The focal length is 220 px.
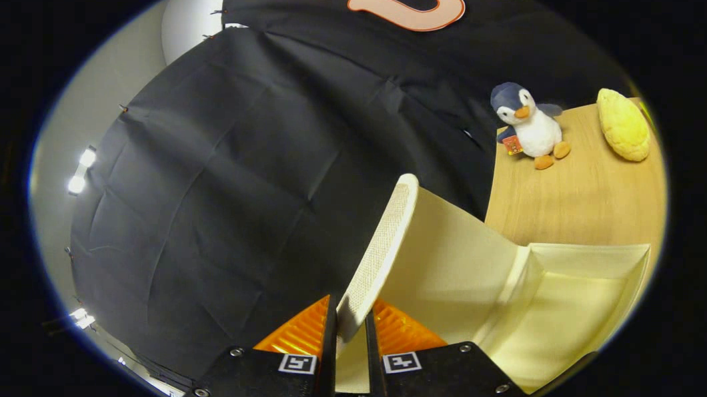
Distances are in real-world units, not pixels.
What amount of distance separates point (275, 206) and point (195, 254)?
12.20 inches

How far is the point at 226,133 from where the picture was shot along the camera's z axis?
1.927ft

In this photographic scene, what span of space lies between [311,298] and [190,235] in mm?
432

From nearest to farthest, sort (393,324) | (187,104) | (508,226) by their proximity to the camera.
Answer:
1. (393,324)
2. (508,226)
3. (187,104)

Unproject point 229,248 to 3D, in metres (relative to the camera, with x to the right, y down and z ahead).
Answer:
(-0.357, 0.161, 0.546)

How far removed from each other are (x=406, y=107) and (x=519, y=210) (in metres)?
0.554

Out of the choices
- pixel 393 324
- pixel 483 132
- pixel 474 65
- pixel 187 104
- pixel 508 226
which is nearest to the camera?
pixel 393 324

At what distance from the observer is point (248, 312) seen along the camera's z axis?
0.531 metres

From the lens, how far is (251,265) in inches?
21.93

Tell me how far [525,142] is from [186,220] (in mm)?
908

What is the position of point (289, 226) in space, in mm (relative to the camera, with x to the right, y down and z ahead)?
(-182, 90, 604)

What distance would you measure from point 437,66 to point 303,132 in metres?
0.519

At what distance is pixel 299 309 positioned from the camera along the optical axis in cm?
57.6

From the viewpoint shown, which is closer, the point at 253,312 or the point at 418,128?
the point at 253,312

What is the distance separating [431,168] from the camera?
784 millimetres

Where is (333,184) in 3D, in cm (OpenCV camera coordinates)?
(-5.9, -5.0, 65.5)

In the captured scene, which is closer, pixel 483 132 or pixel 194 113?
pixel 194 113

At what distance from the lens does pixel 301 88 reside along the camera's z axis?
65.6 cm

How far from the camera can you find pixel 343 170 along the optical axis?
668mm

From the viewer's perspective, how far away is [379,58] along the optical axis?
0.626 metres

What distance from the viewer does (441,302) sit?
0.514ft

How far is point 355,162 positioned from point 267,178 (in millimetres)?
276

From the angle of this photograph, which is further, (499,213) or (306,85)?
(306,85)
